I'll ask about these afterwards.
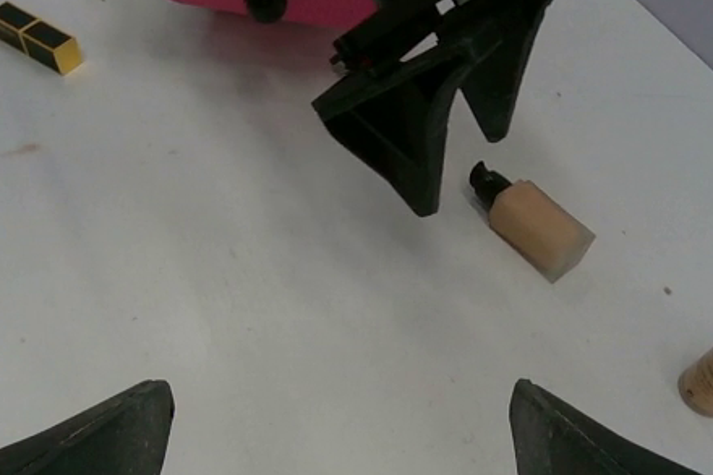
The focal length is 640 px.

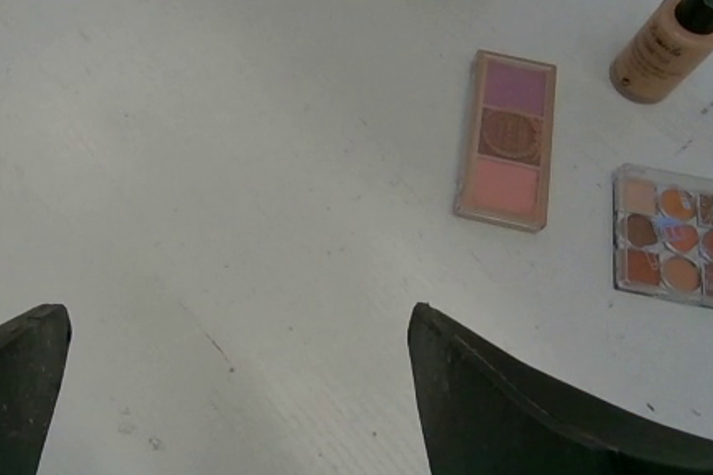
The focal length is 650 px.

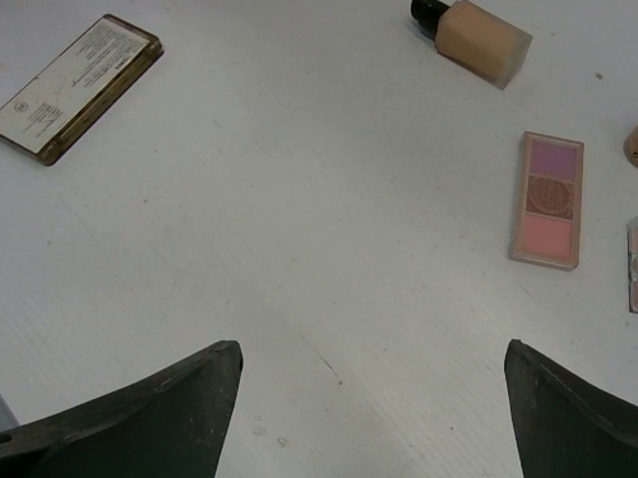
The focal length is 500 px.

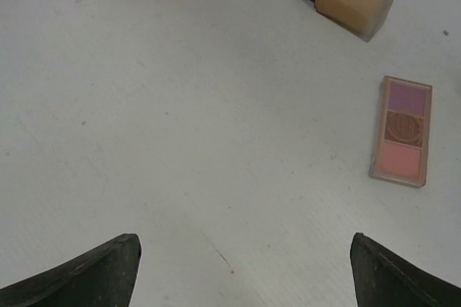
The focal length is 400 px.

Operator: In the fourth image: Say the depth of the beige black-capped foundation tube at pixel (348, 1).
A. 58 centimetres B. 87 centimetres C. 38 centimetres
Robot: C
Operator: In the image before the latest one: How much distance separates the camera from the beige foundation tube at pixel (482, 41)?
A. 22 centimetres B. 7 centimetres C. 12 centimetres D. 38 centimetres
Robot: D
